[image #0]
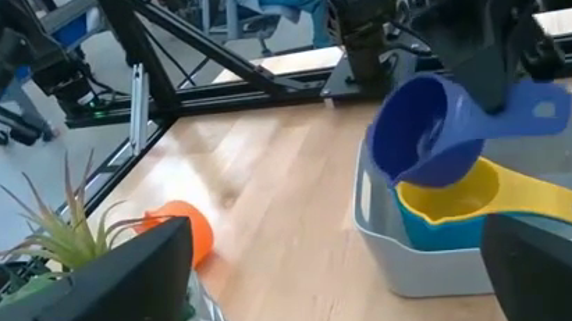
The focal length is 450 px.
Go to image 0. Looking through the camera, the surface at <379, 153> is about 35.2 cm away.
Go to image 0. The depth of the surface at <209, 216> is 53.4 cm.
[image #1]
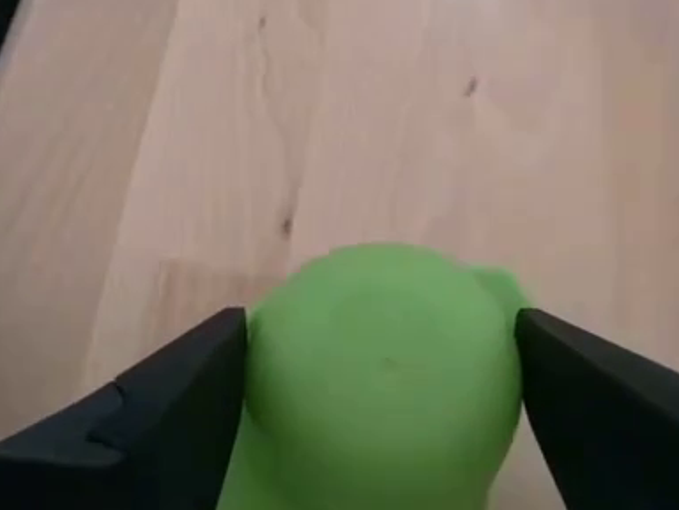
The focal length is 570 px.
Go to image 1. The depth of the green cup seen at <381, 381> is 9.4 cm.
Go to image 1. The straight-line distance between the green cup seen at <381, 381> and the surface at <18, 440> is 5.3 cm.
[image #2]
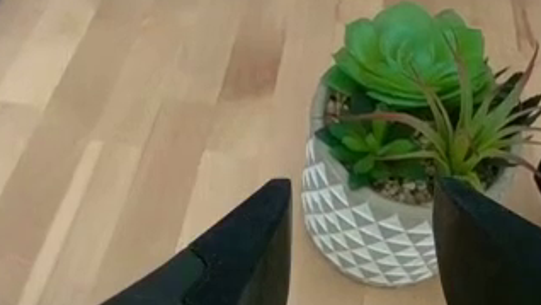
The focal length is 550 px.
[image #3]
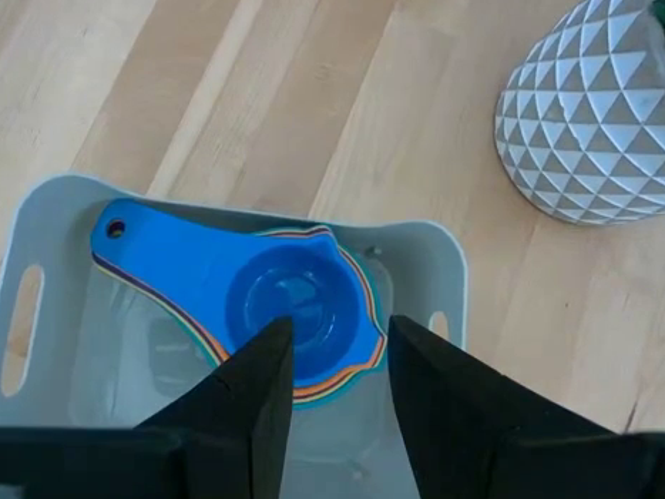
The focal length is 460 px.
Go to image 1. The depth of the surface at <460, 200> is 16.8 cm.
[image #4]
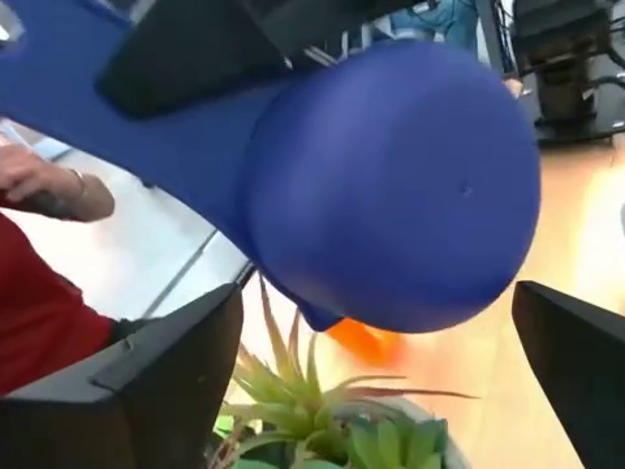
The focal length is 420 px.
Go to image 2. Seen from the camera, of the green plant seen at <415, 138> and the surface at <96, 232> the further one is the surface at <96, 232>.
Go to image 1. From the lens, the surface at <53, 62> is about 16.8 cm away.
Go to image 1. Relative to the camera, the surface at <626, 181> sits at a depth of 17.6 cm.
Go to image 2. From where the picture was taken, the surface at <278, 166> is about 45.9 cm away.
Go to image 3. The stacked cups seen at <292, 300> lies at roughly 21.5 cm from the camera.
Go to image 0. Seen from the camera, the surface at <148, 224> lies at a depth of 44.3 cm.
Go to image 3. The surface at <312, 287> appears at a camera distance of 21.5 cm.
